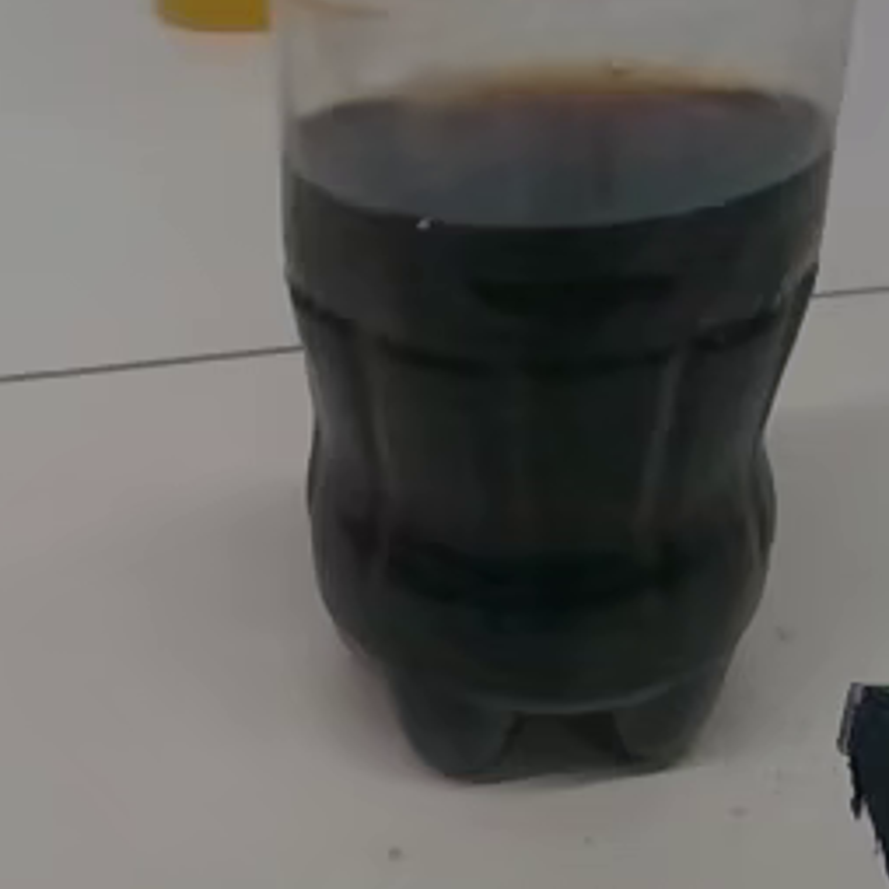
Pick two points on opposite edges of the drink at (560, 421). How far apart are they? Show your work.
Actual size ≈ 5.6 cm
Edges: (316, 421), (764, 421)
Size in pixels = 764 − 316 = 448 px
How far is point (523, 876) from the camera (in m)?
0.185
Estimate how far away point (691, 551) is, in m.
0.174
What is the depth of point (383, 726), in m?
0.207
